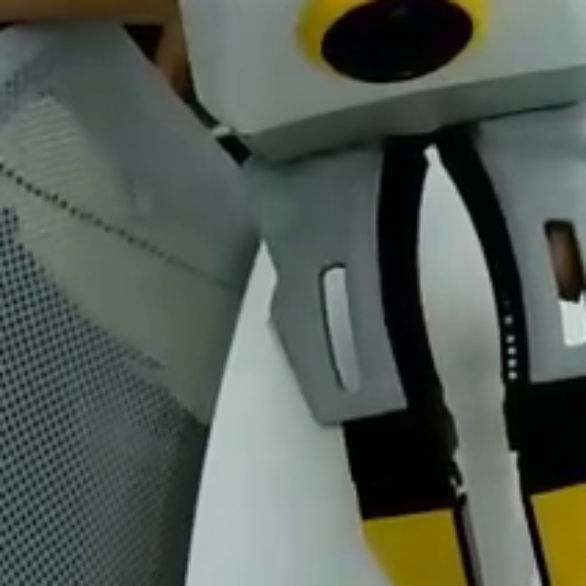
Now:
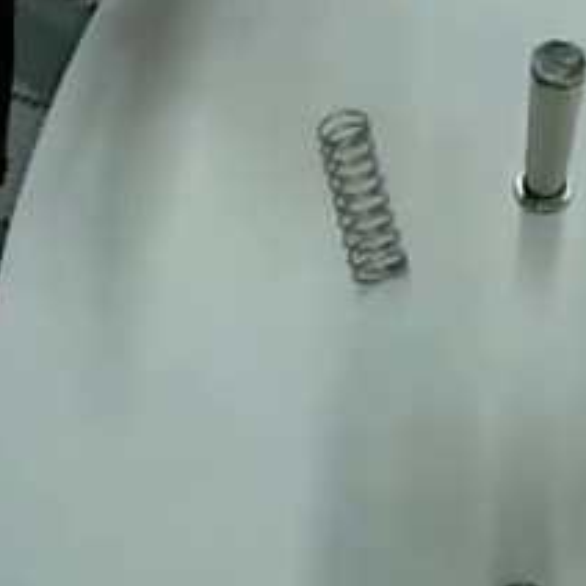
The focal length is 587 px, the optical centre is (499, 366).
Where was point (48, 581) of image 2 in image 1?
out of view
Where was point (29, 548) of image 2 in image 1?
out of view
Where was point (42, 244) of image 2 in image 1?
[278, 411]
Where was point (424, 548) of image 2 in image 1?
out of view
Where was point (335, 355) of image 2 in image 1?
hidden
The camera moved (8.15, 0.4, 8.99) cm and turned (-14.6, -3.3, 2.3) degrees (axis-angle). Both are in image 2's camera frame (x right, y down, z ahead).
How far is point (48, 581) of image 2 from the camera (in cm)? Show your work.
Same point in image 1: out of view, so can't triangulate
Estimated depth ≈ 13.9 cm
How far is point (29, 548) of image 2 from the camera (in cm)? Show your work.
Same point in image 1: out of view, so can't triangulate
Estimated depth ≈ 14.1 cm
